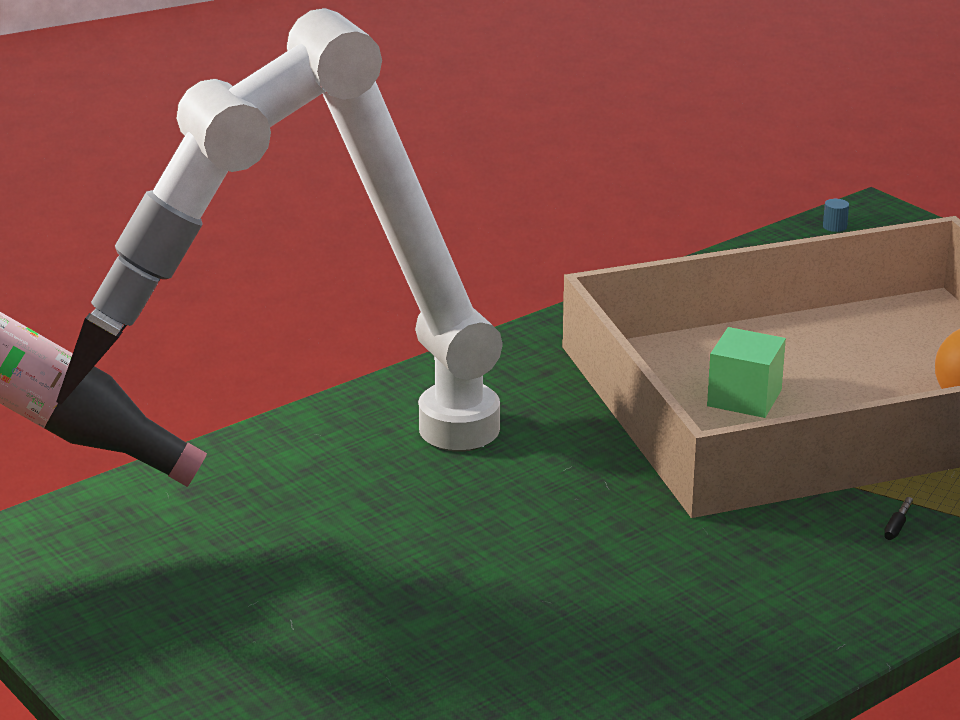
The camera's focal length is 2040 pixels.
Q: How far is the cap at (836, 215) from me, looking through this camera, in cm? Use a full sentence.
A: The cap at (836, 215) has a depth from the camera of 209 centimeters.
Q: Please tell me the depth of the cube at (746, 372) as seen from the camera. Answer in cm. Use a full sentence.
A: The cube at (746, 372) lies at roughly 175 centimeters from the camera.
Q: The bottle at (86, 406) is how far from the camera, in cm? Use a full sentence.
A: Seen from the camera, the bottle at (86, 406) lies at a depth of 153 centimeters.
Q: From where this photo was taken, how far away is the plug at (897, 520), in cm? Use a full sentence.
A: The distance from the camera to the plug at (897, 520) comes out to 161 centimeters.
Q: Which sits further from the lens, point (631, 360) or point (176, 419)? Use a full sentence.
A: Of point (176, 419) and point (631, 360), the more distant from the viewpoint is point (176, 419).
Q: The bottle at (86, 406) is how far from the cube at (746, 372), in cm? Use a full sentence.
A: Measured point to point, the cube at (746, 372) and the bottle at (86, 406) are 57 centimeters apart.
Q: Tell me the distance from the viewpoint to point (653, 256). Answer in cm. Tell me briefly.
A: The camera is separated from point (653, 256) by 347 centimeters.
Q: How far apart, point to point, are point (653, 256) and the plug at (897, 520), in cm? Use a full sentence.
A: The vector from point (653, 256) to the plug at (897, 520) has a length of 188 centimeters.
